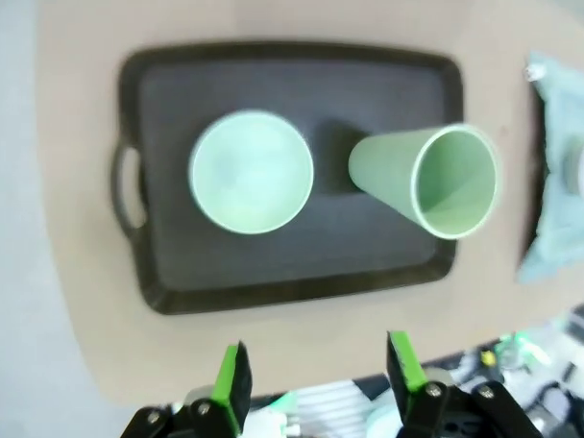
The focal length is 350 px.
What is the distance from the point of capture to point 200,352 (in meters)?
0.41

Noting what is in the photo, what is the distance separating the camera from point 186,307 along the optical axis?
14.64 inches

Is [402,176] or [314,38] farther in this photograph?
[314,38]

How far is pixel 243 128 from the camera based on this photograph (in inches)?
12.86

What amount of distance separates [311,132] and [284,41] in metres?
0.10

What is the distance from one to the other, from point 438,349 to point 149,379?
43.6 cm

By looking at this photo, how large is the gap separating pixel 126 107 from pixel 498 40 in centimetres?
49.1

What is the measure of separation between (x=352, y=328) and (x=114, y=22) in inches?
18.79

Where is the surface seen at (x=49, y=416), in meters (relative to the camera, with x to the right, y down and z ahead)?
(-0.929, 0.741, 0.937)

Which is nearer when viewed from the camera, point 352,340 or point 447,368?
point 352,340

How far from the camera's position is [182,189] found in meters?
0.36

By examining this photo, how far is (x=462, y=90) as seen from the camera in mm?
373

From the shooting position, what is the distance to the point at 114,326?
38.2 centimetres

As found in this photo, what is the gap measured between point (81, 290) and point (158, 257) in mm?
114

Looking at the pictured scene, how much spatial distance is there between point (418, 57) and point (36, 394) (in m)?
1.45

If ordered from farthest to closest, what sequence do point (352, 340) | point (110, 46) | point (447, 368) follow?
point (447, 368)
point (352, 340)
point (110, 46)

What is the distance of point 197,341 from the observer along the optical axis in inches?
16.09

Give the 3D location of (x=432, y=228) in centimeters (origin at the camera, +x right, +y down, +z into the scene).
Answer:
(11.2, 0.7, 26.2)

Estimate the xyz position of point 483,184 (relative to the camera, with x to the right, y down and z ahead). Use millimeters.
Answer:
(163, -30, 265)

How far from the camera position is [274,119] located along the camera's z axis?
1.020 ft

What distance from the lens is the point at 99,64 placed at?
311mm

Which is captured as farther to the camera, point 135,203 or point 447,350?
point 447,350

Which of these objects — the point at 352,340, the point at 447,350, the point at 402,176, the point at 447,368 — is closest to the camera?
the point at 402,176
